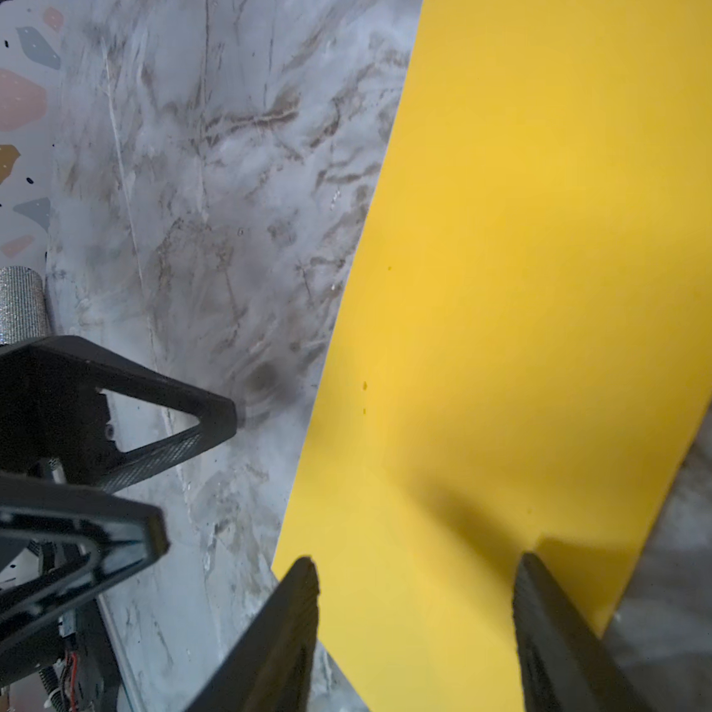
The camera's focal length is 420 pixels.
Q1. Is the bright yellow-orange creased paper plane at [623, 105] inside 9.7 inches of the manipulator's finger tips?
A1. yes

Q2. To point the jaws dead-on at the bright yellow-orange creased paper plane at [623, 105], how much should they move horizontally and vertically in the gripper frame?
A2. right: 1.6 inches; up: 3.5 inches

